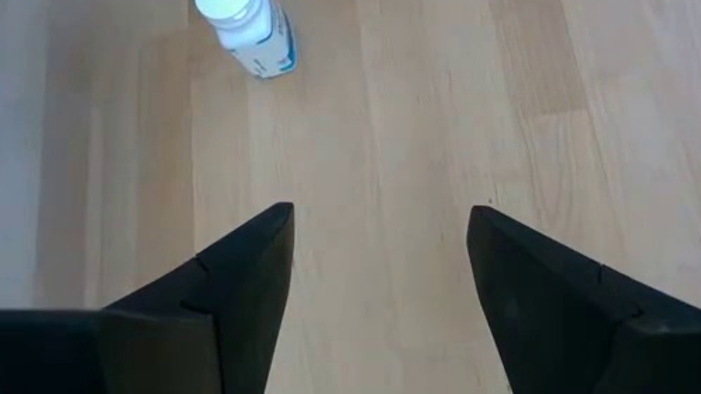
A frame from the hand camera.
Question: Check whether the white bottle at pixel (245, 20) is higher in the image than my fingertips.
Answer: Yes.

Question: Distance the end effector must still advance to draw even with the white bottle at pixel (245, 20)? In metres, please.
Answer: About 0.189 metres along the axis.

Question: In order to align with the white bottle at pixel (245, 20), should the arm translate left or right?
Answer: Left, that's it.

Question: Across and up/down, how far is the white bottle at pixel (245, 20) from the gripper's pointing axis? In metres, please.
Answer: It's 0.069 metres to the left and 0.034 metres up in the gripper's frame.

